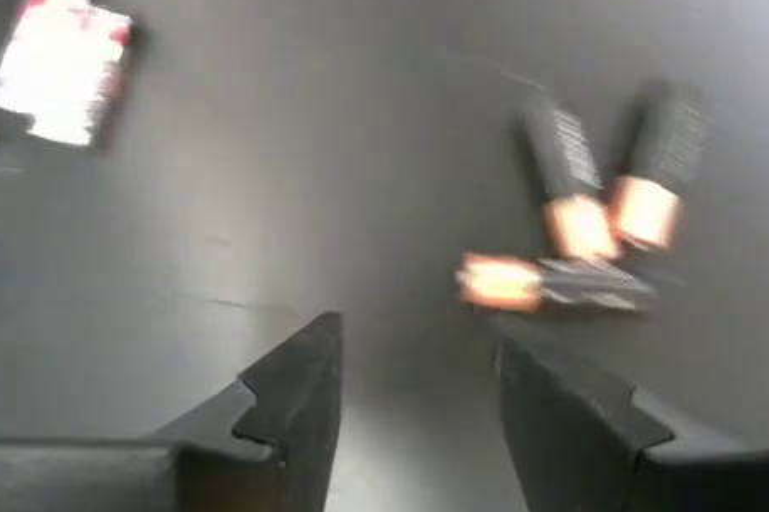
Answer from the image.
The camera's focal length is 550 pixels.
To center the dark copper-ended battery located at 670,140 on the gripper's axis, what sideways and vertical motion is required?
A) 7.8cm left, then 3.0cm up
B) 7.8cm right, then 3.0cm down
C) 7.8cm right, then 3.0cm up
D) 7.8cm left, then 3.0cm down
C)
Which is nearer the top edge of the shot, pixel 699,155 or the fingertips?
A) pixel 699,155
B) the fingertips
A)
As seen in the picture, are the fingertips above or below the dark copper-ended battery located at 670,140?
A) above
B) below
B)
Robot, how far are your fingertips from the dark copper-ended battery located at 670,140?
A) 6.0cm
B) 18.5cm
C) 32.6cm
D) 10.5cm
D)
